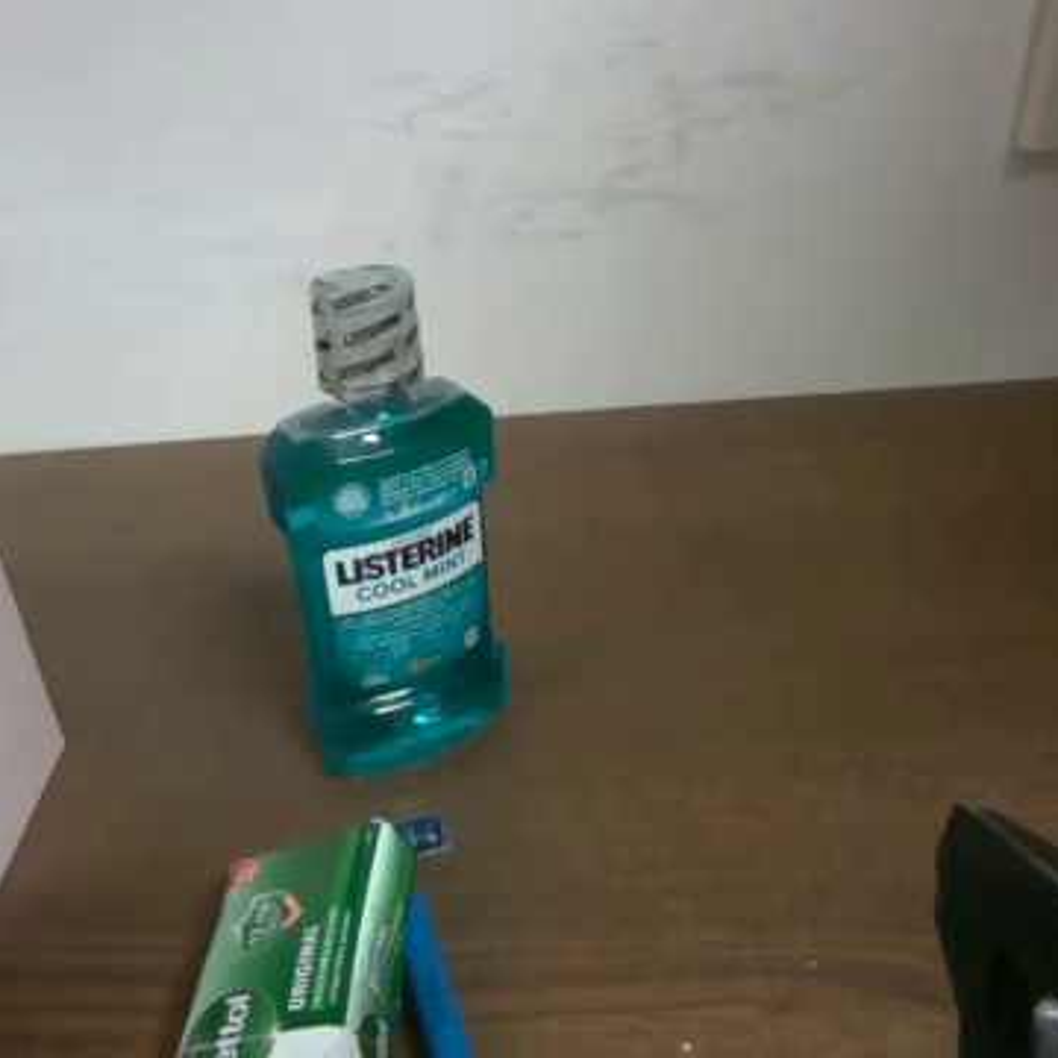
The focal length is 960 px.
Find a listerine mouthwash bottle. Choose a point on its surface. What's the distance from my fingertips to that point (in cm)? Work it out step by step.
Where the fingertips would meet: pixel (406, 876), depth ≈ 9.5 cm
Listerine mouthwash bottle: pixel (380, 456), depth ≈ 28.9 cm
Ahead = object depth - fingertip depth = 28.9 - 9.5 = 19.4 cm
Right of the fingertips ≈ -0.8 cm
Down from the fingertips ≈ -5.6 cm
Total distance = sqrt(ahead^2 + right^2 + down^2) = sqrt(19.4^2 + (-0.8)^2 + (-5.6)^2) = 20.2 cm
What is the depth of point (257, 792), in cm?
34.6
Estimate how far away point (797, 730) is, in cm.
34.9
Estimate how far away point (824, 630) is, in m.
0.400
